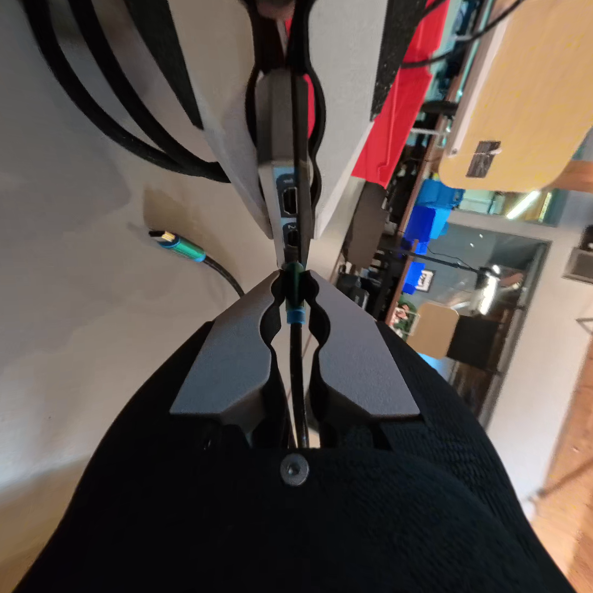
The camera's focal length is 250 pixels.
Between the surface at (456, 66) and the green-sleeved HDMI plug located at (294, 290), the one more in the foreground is the green-sleeved HDMI plug located at (294, 290).
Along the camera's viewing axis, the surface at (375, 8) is 3.0 inches out.
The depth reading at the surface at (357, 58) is 3.3 inches.
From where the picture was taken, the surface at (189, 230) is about 7.6 inches away.
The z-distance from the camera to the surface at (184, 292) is 8.2 inches.
